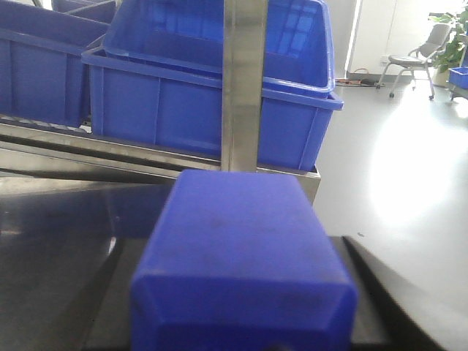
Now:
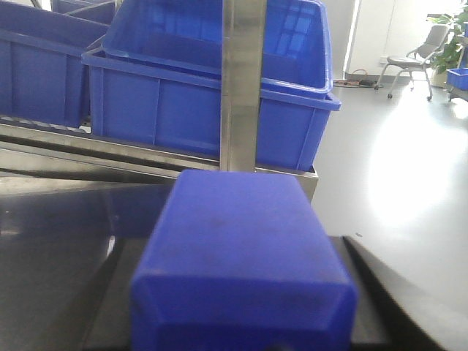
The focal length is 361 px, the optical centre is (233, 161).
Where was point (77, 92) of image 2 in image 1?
[77, 91]
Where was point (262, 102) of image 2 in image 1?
[264, 101]
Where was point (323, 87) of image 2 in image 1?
[325, 86]
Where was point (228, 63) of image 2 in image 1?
[229, 63]
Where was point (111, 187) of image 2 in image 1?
[112, 187]
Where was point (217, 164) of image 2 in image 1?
[218, 164]
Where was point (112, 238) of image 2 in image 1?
[113, 238]
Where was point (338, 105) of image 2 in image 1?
[341, 105]
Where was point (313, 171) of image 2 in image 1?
[315, 171]
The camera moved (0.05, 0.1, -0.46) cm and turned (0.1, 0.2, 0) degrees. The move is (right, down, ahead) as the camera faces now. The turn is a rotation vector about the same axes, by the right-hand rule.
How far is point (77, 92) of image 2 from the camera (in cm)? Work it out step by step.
Match in image 1: (77, 91)
Lens distortion: small
Corrected for the turn = (77, 91) rotated by (-0.1, -0.2, 0) degrees = (76, 92)
Shift in x = 76 - 77 = -1 px, too small to triangulate
Depth by eye ≈ 72.2 cm
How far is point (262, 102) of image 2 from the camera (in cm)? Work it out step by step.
Match in image 1: (264, 101)
Lens distortion: small
Corrected for the turn = (264, 101) rotated by (-0.1, -0.2, 0) degrees = (263, 102)
Shift in x = 263 - 262 = 1 px, too small to triangulate
Depth by eye ≈ 65.2 cm
